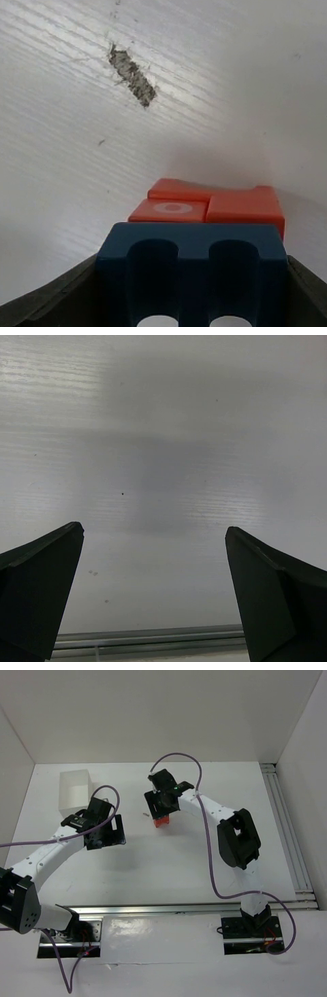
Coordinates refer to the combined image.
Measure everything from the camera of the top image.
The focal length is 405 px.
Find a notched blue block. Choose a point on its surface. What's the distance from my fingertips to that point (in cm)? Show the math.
Where the fingertips would meet: at (193, 263), depth ≈ 14.9 cm
Notched blue block: at (192, 277), depth ≈ 12.5 cm
Forward = object depth - fingertip depth = 12.5 - 14.9 = -2.4 cm
Right of the fingertips ≈ 0.1 cm
Down from the fingertips ≈ 0.1 cm
Distance = √(forward² + right² + down²) = √((-2.4)² + 0.1² + 0.1²) = 2.4 cm
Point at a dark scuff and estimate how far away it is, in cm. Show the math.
Position in the image: (134, 76)
Opposite edges: (110, 48), (152, 100)
Span in the image = √((152 - 110)² + (100 - 48)²) = 67 px
Actual span ≈ 3.1 cm
Depth = focal length × actual span / span in the image = 405 × 3.1 / 67 = 18.7 cm
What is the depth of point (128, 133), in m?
0.203
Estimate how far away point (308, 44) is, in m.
0.187
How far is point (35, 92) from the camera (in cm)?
20.0
